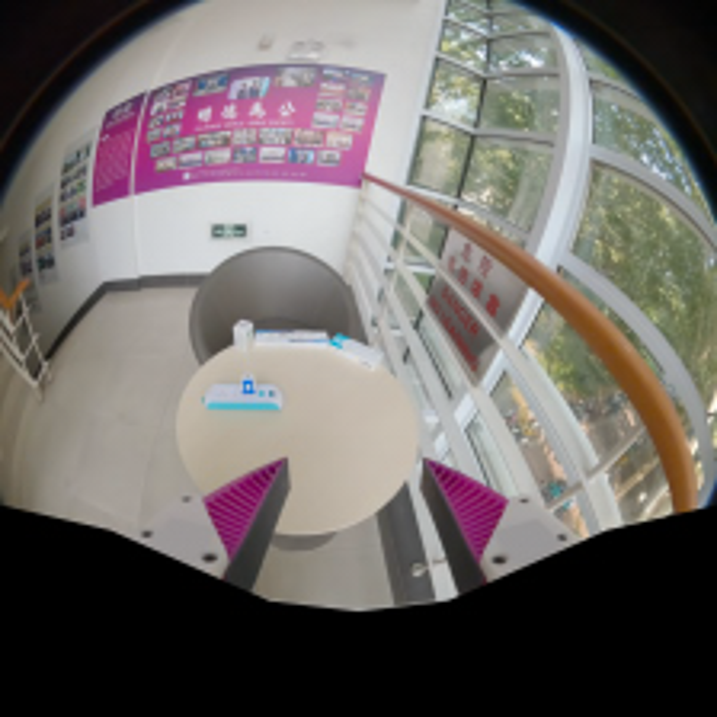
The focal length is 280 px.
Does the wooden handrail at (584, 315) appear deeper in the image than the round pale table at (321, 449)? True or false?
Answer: false
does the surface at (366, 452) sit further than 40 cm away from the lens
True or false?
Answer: true
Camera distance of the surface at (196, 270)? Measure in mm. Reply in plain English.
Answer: The range from the camera to the surface at (196, 270) is 2320 mm.
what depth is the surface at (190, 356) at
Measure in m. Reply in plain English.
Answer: The surface at (190, 356) lies at roughly 1.706 m from the camera.
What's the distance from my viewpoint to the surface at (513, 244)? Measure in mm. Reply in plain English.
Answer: The surface at (513, 244) appears at a camera distance of 529 mm.
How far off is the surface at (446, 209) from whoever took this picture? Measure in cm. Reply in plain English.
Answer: Along the camera's viewing axis, the surface at (446, 209) is 78.7 cm out.
